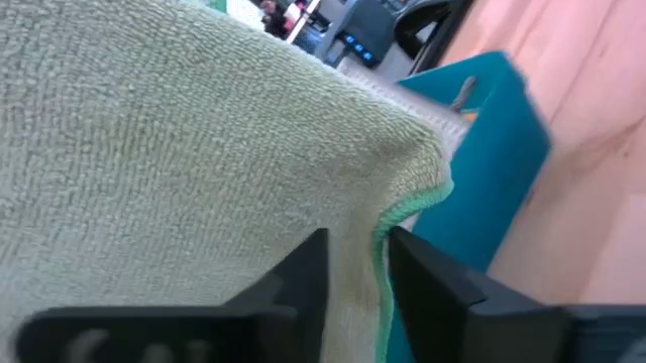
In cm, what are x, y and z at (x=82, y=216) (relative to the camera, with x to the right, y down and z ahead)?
(-8.8, 1.1, 11.6)

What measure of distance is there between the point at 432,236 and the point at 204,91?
125mm

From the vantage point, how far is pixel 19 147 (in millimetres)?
106

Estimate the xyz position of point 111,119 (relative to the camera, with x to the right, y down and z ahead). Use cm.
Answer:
(-7.1, -2.2, 10.7)

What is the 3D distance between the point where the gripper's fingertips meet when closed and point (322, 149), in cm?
3.4

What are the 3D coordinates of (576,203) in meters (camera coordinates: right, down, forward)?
(0.133, 0.010, 0.171)

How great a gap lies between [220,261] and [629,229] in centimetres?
18.0

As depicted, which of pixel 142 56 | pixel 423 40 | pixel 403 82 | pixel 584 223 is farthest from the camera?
pixel 423 40

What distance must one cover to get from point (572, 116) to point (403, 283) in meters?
0.19

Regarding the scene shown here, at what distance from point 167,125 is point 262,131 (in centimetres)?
3.2

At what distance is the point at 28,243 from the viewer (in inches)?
4.55

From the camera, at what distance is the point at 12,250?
11.5 centimetres

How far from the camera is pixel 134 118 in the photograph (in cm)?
10.8

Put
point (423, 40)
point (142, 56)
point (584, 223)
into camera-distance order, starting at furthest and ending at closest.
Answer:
point (423, 40), point (584, 223), point (142, 56)

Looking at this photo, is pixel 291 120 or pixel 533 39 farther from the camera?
pixel 533 39

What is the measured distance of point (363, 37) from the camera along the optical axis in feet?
10.12

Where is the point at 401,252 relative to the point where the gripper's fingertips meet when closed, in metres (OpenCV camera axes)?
(0.010, -0.001, -0.020)

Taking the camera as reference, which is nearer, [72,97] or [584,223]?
[72,97]

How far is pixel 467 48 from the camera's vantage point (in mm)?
349

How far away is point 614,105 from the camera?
0.601ft

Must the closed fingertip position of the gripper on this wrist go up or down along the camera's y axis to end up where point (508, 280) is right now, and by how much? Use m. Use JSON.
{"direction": "down", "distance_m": 0.034}

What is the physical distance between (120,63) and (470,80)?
7.45 inches

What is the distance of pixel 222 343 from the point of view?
0.118 ft

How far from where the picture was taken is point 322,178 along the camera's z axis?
0.12 m

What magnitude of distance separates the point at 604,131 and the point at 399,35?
32.2 centimetres

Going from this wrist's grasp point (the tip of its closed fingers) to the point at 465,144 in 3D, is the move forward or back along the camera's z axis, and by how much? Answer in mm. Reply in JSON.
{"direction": "forward", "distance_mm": 56}

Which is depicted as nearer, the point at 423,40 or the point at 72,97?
the point at 72,97
